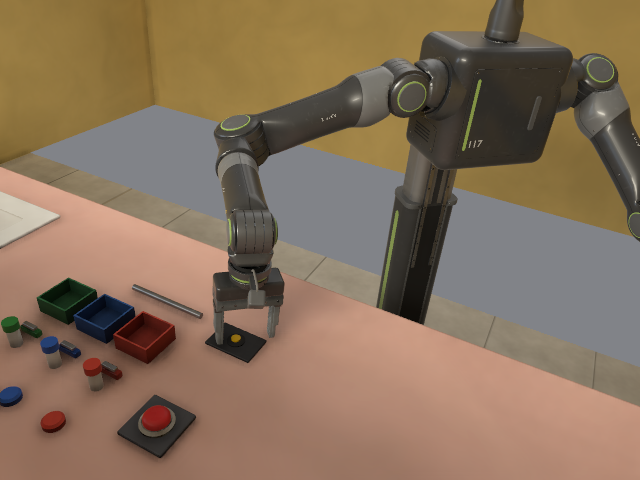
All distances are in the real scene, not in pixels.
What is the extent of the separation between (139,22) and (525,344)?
3.61 metres

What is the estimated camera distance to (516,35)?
43.87 inches

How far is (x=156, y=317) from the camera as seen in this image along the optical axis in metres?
0.92

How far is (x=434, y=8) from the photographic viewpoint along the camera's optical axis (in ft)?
10.41

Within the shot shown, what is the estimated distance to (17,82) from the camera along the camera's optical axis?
3.37m

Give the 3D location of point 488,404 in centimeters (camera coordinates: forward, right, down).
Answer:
(85.6, 27.2, 26.5)

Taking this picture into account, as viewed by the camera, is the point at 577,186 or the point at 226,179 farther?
the point at 577,186

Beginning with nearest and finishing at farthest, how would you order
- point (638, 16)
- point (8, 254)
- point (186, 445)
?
point (186, 445)
point (8, 254)
point (638, 16)

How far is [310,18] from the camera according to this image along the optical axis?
3554mm

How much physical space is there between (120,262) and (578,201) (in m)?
3.01

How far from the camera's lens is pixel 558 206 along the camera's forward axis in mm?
3382

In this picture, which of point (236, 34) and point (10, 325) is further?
point (236, 34)

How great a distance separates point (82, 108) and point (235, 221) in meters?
3.60

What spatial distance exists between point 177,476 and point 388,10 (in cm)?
318.0

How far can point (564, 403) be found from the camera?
870 millimetres

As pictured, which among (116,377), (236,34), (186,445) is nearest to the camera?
(186,445)

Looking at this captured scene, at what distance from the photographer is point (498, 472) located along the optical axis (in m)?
0.75

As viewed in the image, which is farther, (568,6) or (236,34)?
(236,34)

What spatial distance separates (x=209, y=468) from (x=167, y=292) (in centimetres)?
39.6

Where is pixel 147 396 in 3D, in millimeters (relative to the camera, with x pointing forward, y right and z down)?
(819, -266, 242)

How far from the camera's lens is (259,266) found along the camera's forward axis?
35.04 inches

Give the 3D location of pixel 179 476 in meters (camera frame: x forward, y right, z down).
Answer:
(0.713, -0.189, 0.318)

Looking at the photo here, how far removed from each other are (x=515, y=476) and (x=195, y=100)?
407.3 cm
